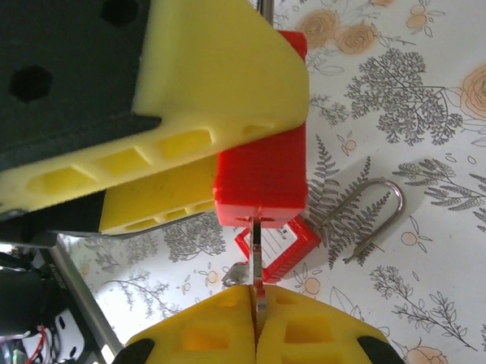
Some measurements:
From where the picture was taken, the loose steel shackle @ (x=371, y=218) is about 20.0 centimeters away.
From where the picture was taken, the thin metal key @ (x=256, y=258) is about 8.1 centimeters away.
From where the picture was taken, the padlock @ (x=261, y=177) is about 6.7 centimeters away.
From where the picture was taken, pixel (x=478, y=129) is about 18.2 centimeters away.
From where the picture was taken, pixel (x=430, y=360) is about 16.3 centimeters away.
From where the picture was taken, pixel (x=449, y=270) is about 17.0 centimeters away.
